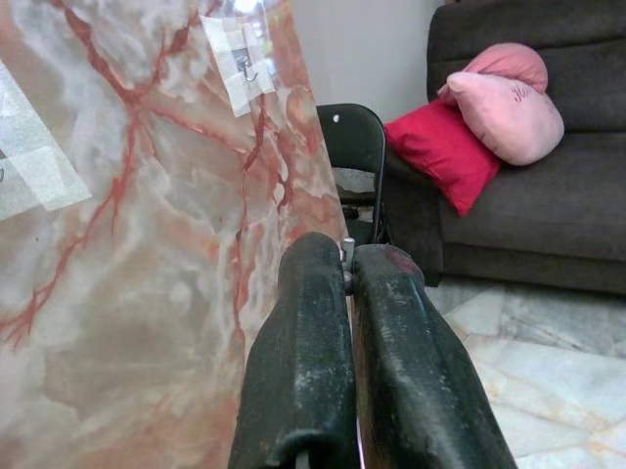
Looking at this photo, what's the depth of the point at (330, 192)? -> 0.642 m.
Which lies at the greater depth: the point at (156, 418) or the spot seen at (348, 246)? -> The point at (156, 418).
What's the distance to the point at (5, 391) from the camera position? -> 0.241 m.
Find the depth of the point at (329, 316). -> 0.064 m.
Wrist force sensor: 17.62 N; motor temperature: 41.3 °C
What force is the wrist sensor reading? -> The wrist force sensor reads 17.62 N.
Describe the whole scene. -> A worn black gripper reaches into the view next to a shiny marble-patterned surface with red veins, where pieces of whitish tape or paper are stuck down. Beyond it are a black chair and a dark sofa with red and pink cushions. The floor is pale and looks like marble tile.
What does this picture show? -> A dark gripper is held beside a glossy marble-patterned surface with small items taped to it, with a dark sofa and cushions in the background.
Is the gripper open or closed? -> Closed, or nearly so
